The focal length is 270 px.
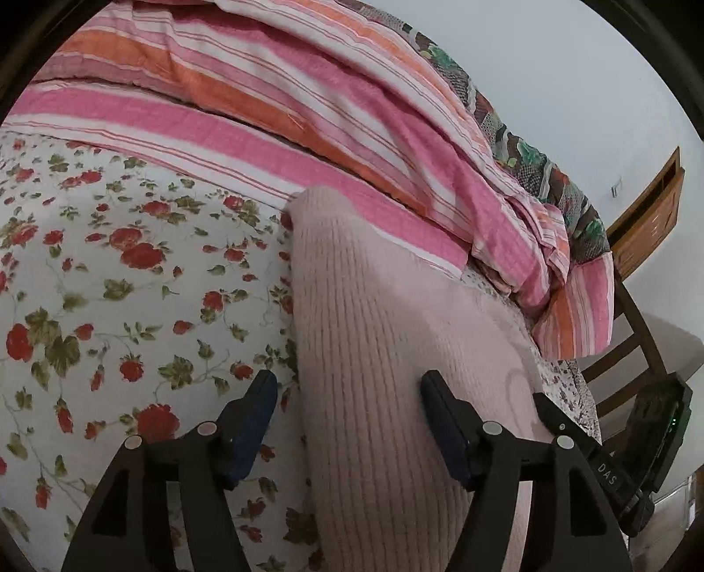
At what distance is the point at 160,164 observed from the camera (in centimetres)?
16.0

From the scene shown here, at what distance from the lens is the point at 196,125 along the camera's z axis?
195 millimetres

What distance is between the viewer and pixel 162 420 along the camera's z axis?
0.08 m

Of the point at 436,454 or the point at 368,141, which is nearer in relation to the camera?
the point at 436,454

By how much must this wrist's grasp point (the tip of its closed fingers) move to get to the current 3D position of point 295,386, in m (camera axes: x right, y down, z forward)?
(-0.027, 0.006, 0.003)

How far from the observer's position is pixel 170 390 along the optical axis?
91 millimetres

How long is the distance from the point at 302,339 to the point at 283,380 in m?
0.02

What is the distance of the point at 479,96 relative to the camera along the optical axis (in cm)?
35.8

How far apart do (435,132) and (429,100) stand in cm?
4.2

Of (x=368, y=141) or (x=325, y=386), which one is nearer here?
(x=325, y=386)

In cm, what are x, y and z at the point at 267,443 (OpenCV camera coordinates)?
(-3.5, 6.0, 10.4)

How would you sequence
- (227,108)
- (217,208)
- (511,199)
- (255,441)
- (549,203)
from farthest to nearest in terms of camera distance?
(549,203) → (511,199) → (227,108) → (217,208) → (255,441)

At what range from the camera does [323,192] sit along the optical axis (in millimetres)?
210

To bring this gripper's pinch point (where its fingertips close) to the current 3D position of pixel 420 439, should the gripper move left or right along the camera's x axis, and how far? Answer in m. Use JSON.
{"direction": "right", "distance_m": 0.029}

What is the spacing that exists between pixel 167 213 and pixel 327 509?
0.626ft

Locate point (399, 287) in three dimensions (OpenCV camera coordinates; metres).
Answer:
(0.032, -0.011, 0.164)

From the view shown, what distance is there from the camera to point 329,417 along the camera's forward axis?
0.10 metres

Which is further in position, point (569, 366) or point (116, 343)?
point (569, 366)

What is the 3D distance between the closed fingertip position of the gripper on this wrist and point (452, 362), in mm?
55

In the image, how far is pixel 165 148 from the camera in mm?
165

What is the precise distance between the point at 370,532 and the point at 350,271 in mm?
128

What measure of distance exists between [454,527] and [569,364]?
2.473 feet

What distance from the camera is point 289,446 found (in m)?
0.11

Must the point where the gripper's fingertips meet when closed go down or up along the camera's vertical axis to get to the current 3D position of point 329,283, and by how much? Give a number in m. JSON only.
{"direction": "up", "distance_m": 0.047}

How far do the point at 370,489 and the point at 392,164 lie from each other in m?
0.31

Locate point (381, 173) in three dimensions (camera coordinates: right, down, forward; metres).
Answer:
(0.041, -0.160, 0.298)

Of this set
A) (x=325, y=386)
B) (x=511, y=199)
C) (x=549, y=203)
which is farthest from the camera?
(x=549, y=203)
